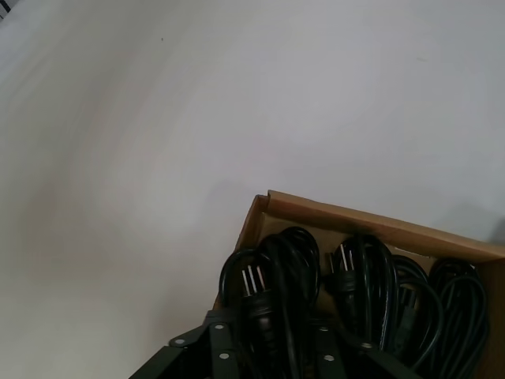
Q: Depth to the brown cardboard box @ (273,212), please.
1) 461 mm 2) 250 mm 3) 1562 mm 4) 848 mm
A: 2
